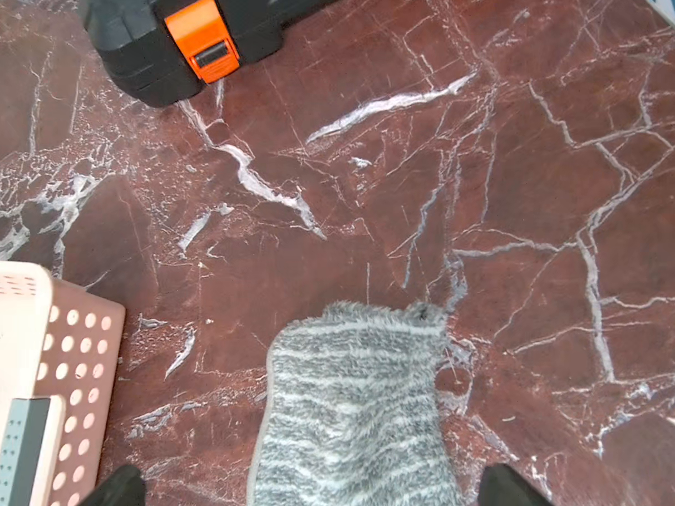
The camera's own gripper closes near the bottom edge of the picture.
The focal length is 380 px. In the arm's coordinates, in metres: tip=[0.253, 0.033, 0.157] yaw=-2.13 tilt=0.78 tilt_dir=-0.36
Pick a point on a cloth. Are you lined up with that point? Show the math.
Cloth: pixel (354, 437)
Going straight down, the gripper lands at: (350, 438)
Offset right in the image ~ 0.002 m
Offset up in the image ~ 0.001 m
Image right, in the arm's axes = (cos(yaw), sin(yaw)) = (cos(-2.13), sin(-2.13)) = (-0.531, -0.848)
Image up, in the arm's axes = (-sin(yaw), cos(yaw)) = (0.848, -0.531)
Move = offset right * image right + offset up * image up = 0.002 * (-0.531, -0.848) + 0.001 * (0.848, -0.531) = (0.000, -0.002) m
Goal = tip + move = (0.253, 0.033) + (0.000, -0.002) = (0.253, 0.031) m
Distance to move = sqrt(0.000**2 + (-0.002)**2) = 0.002 m
Lined up (within 0.02 m)? 0.002 < 0.02, so yes
